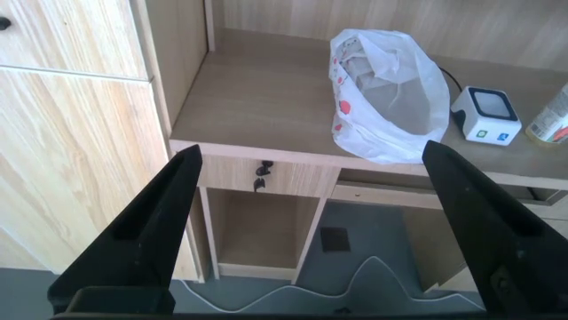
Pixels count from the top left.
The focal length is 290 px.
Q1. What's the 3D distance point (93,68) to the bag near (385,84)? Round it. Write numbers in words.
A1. fifty-five centimetres

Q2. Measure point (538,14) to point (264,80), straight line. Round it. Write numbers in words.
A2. seventy centimetres

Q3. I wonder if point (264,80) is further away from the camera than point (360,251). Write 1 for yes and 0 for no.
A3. 0

